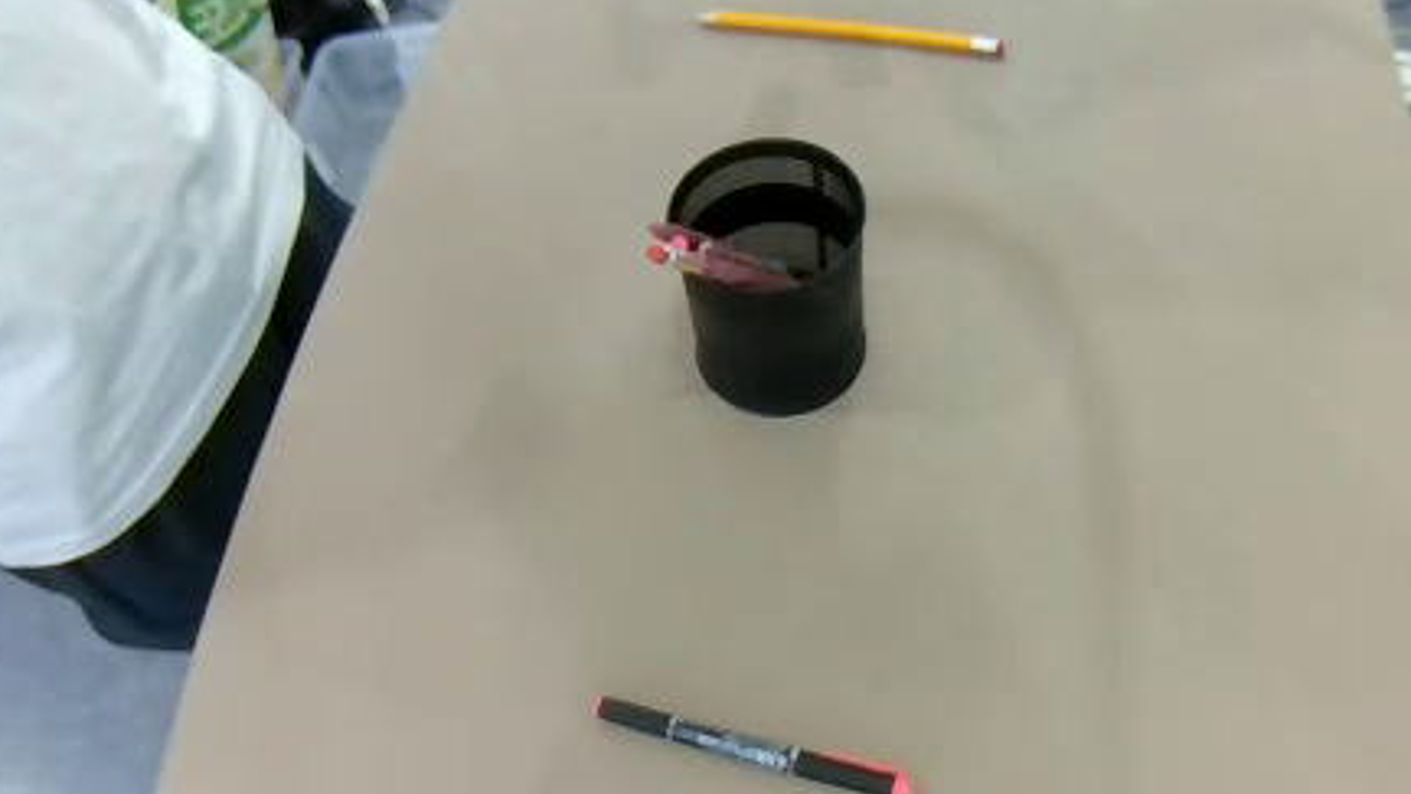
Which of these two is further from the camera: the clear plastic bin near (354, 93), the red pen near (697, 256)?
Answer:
the clear plastic bin
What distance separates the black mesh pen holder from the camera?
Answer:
51.3 centimetres
